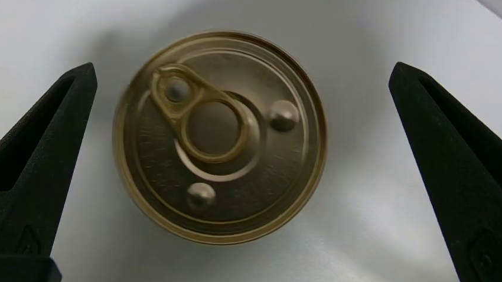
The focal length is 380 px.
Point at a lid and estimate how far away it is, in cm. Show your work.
Position in the image: (219, 128)
Endpoints: (114, 138), (325, 138)
Span in pixels = 325 − 114 = 211 px
True span ≈ 7.0 cm
Depth = focal length × true span / span in pixels = 380 × 7.0 / 211 = 12.6 cm
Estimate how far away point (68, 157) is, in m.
0.099
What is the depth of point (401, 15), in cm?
16.3
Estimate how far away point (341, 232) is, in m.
0.157
